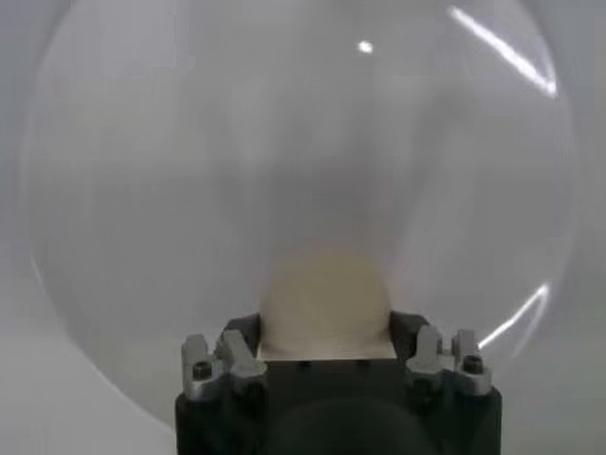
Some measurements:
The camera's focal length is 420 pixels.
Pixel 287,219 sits 10 in from the camera.
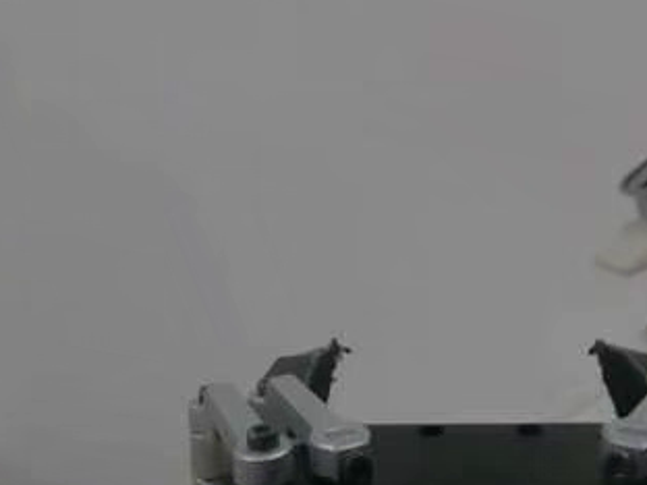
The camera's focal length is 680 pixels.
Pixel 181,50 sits 27 in from the camera.
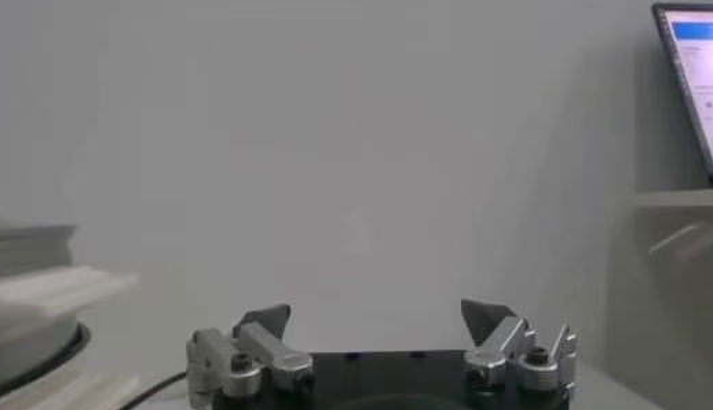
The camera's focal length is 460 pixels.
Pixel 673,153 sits 25 in from the camera.
